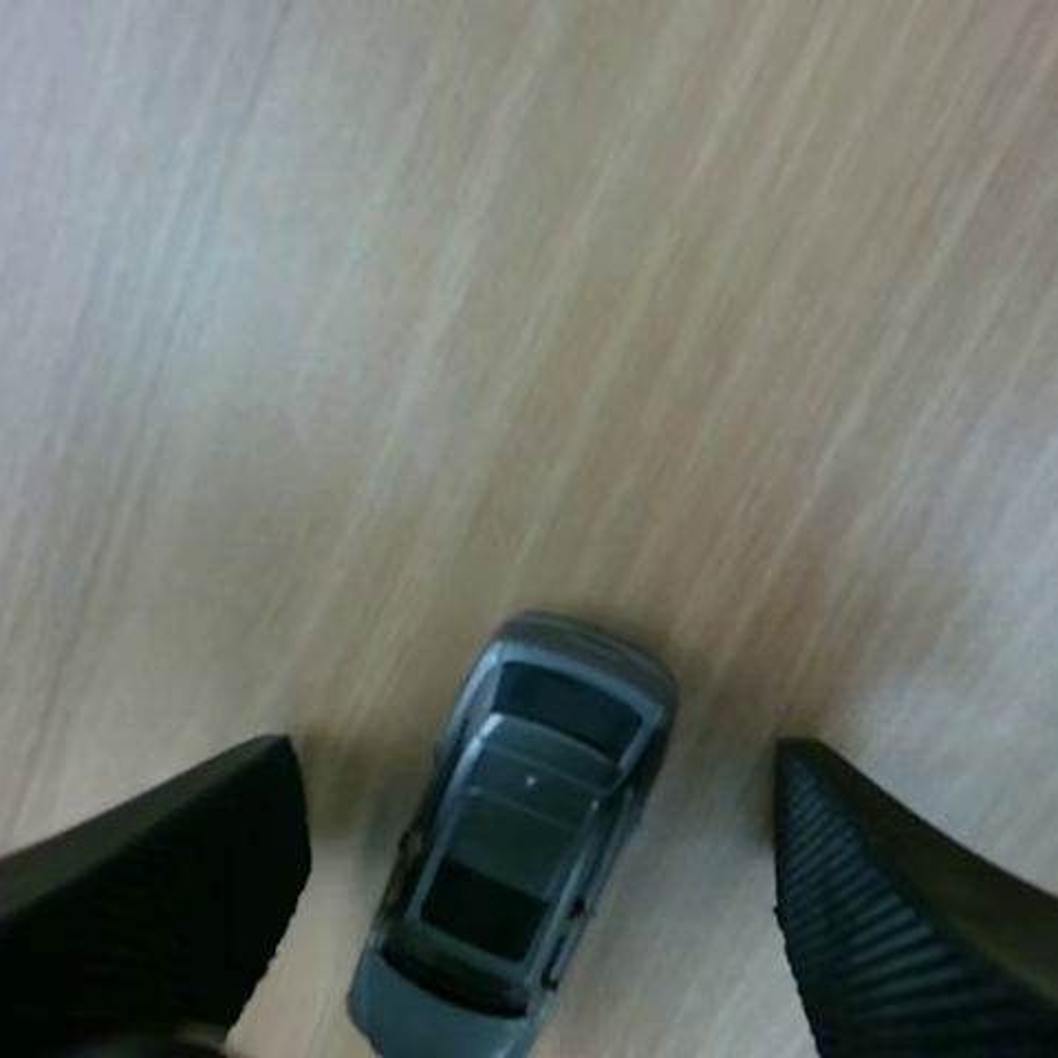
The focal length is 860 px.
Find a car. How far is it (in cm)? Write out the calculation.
Pixel: (549, 750)
Endpoints: (418, 812), (601, 887)
Size in the image = √((601 − 418)² + (887 − 812)²) = 198 px
Physical size ≈ 2.5 cm
Depth = focal length × physical size ÷ size in the image = 860 × 2.5 ÷ 198 = 10.9 cm
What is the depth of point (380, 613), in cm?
11.6
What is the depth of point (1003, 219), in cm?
9.9
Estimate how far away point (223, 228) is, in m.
0.104
